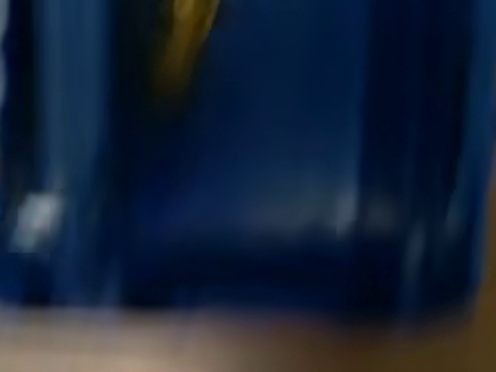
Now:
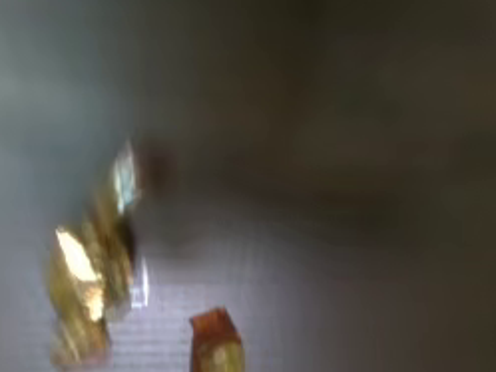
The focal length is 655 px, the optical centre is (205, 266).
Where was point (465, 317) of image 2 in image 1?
out of view
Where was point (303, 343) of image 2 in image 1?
out of view
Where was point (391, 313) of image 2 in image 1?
out of view
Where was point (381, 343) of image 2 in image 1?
out of view
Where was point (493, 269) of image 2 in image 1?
out of view
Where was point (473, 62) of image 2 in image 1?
out of view
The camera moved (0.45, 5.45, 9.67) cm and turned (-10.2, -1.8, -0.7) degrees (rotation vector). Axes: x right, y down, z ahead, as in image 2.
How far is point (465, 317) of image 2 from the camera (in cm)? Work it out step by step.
Same point in image 1: out of view, so can't triangulate
Estimated depth ≈ 18.0 cm
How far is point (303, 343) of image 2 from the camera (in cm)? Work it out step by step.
Same point in image 1: out of view, so can't triangulate
Estimated depth ≈ 18.0 cm
